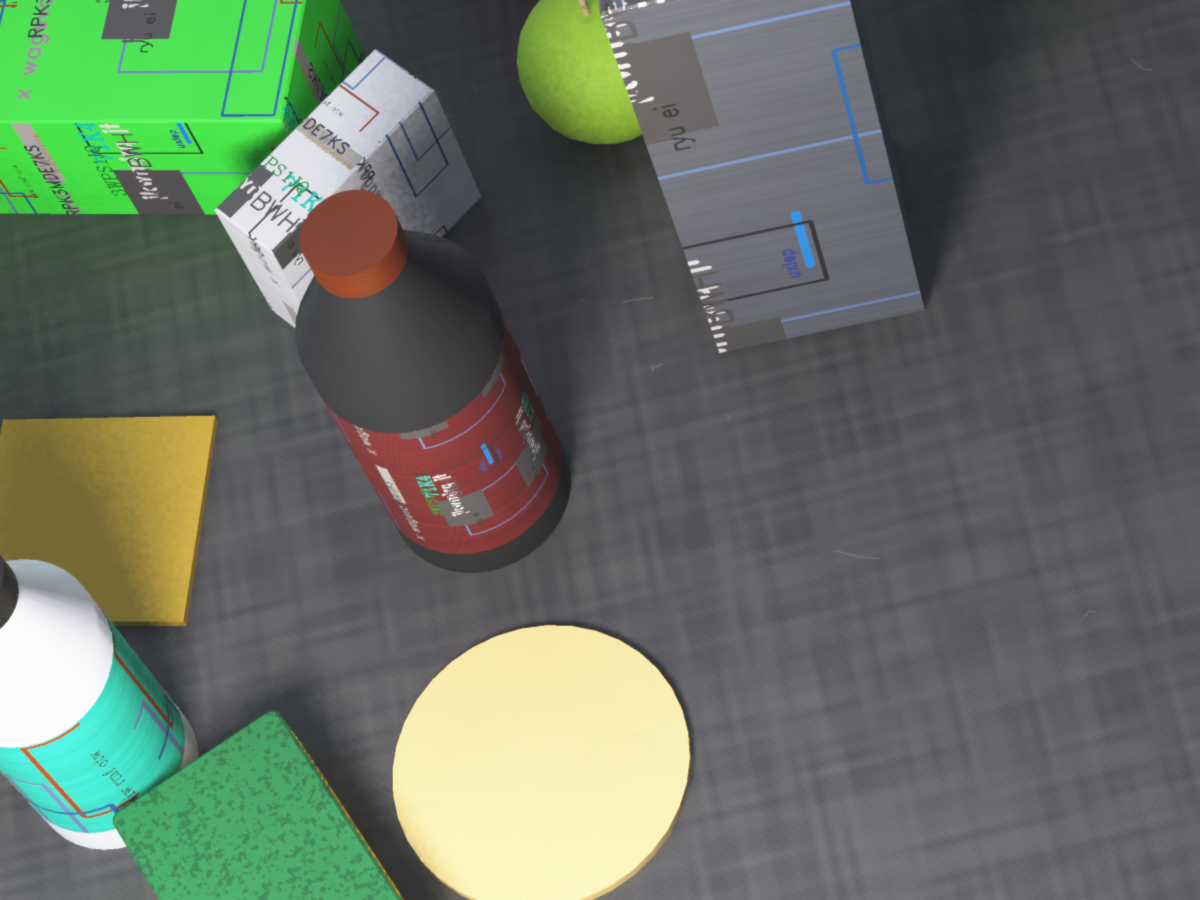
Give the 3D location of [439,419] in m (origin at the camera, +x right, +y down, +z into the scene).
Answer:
(-0.050, -0.009, 1.067)

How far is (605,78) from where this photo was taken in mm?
1183

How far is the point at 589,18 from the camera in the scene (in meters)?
1.185

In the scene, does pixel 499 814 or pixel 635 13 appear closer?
pixel 635 13

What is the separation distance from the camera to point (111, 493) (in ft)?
3.929

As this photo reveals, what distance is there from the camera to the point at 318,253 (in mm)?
1024

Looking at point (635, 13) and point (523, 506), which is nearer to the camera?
point (635, 13)

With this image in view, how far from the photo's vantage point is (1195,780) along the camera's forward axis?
107.4 cm

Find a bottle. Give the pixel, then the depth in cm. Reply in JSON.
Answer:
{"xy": [428, 387], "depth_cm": 105.3}

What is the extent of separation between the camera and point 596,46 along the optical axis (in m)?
1.182

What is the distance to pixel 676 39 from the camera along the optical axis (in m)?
1.016

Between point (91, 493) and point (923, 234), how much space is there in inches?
11.88

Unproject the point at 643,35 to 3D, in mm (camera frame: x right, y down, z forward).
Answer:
(13, -122, 1012)

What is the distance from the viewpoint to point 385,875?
1075mm

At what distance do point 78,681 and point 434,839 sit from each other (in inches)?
5.27

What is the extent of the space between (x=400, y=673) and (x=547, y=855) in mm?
87

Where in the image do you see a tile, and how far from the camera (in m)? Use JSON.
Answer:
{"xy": [110, 507], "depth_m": 1.195}

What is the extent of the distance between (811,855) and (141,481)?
27.7cm

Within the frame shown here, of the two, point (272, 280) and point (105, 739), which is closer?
point (105, 739)
